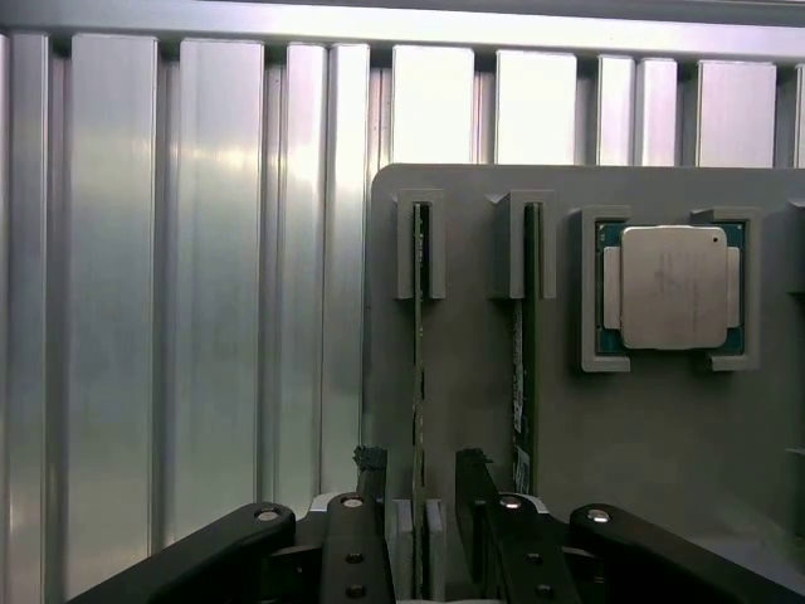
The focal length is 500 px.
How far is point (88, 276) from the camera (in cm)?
18.4
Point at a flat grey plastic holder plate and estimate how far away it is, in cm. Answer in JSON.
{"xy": [466, 376], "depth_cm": 18.2}
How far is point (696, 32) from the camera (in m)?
0.19
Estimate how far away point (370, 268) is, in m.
0.19
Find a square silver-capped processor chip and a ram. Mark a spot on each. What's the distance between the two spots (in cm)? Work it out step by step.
Square silver-capped processor chip: at (672, 288), depth: about 17.0 cm
Ram: at (419, 329), depth: about 15.7 cm
Offset in the image plane: about 8.9 cm
Depth offset = 17.0 - 15.7 = 1.3 cm
Distance = sqrt(offset in the image plane^2 + depth offset^2) = sqrt(8.9^2 + 1.3^2) = 9.0 cm
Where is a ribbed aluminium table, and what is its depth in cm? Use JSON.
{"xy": [189, 315], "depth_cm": 18.6}
